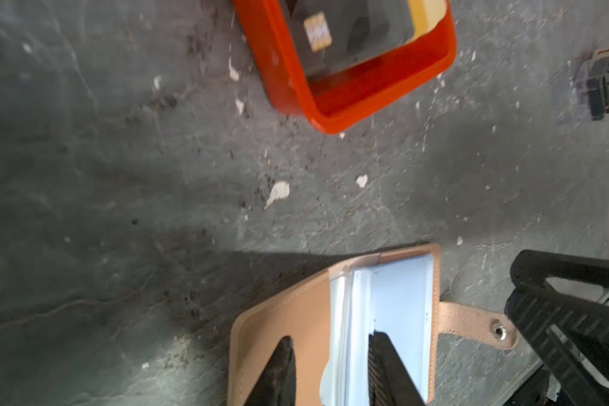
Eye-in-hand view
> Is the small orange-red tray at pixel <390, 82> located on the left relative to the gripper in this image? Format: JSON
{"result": false}
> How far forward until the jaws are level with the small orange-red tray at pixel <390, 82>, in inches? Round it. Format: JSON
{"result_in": 3}
